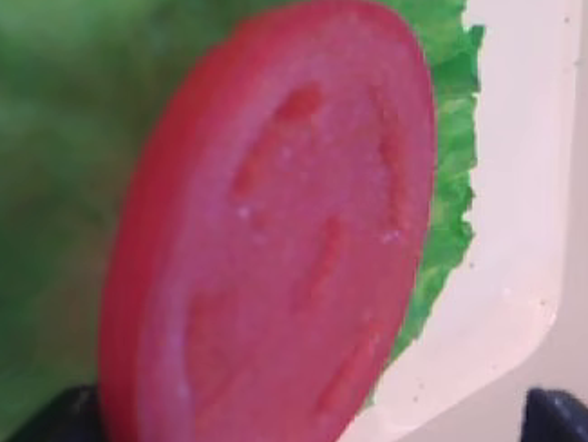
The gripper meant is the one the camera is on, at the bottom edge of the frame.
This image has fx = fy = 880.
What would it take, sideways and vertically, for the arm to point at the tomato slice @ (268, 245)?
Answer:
left 0.3 inches and up 1.0 inches
